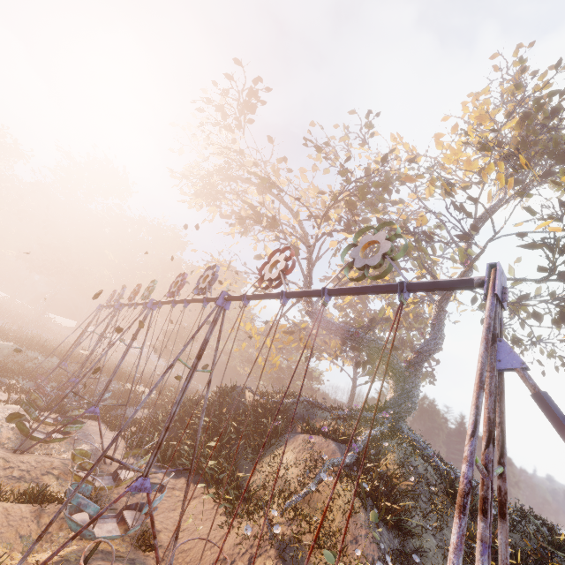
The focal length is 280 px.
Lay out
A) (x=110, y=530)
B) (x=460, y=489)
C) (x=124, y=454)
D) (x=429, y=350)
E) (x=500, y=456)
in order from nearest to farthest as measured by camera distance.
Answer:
(x=460, y=489) → (x=500, y=456) → (x=110, y=530) → (x=124, y=454) → (x=429, y=350)

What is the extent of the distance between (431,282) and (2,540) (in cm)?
982

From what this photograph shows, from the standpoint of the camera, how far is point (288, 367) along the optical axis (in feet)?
160

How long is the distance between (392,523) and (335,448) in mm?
3682

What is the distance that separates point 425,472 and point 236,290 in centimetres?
5458

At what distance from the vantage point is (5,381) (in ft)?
54.6

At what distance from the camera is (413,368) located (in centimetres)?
1827

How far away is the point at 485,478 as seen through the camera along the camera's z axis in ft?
7.93

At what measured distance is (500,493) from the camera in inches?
108

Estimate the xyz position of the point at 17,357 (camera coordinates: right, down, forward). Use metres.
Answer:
(-21.64, 6.16, 23.05)

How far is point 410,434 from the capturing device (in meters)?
16.1

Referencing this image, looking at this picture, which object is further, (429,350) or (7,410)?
(429,350)

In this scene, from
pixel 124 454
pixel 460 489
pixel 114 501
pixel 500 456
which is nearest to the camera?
pixel 460 489

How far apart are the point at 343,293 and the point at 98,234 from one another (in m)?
77.7

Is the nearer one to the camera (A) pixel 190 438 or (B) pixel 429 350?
(A) pixel 190 438

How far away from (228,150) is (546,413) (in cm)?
2426

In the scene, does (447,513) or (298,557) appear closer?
(298,557)

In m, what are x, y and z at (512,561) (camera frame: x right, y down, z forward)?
(7.54, 9.14, 9.27)

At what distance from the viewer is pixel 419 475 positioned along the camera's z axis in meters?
12.6

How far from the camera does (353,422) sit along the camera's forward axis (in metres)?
16.8

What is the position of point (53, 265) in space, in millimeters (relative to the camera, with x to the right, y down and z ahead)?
(-45134, -3392, 55656)

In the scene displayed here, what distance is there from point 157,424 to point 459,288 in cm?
1723

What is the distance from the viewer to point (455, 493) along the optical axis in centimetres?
1186
